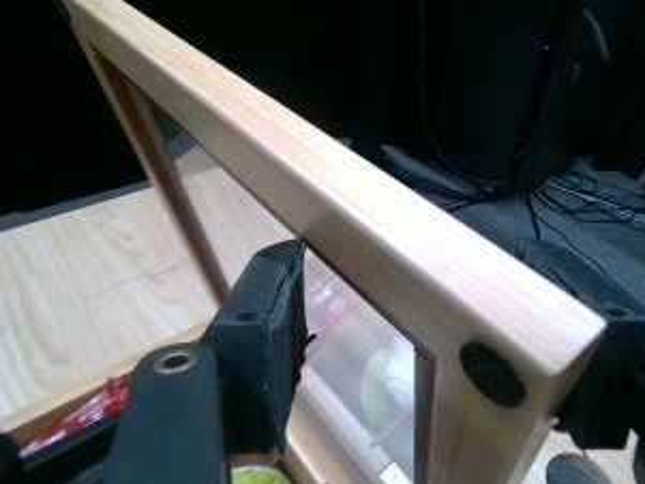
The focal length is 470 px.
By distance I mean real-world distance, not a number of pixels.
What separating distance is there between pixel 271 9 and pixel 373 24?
0.330m

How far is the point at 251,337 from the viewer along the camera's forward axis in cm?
7.1

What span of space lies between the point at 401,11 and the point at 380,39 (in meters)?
0.107

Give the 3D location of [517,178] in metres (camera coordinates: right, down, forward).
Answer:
(0.701, -0.227, 1.611)

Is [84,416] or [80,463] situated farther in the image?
[84,416]

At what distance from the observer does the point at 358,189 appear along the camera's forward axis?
0.271 ft

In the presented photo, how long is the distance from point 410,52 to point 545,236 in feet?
2.561

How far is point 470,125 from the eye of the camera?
1546 mm

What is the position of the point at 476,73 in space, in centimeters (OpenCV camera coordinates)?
(49.0, -53.4, 143.2)

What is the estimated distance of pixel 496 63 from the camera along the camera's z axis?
1.375 meters

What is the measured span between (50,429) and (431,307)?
0.308 meters

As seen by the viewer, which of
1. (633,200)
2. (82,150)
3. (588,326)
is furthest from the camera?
(633,200)

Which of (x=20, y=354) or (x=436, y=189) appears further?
(x=436, y=189)

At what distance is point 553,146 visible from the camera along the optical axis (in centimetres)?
164.0

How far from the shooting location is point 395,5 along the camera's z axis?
1.380 meters

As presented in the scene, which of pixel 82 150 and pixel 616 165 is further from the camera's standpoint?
pixel 616 165

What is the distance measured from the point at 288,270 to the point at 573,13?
1.469 m

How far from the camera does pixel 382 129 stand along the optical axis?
1.692 metres

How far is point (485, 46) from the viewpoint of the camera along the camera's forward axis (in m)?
1.363

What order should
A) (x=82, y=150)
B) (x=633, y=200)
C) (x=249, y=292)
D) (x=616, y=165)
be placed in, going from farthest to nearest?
(x=616, y=165) → (x=633, y=200) → (x=82, y=150) → (x=249, y=292)

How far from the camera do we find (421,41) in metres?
1.446

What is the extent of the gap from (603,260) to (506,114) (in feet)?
1.925

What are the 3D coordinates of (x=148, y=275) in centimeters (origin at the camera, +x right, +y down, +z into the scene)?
(-17.4, 3.4, 49.1)
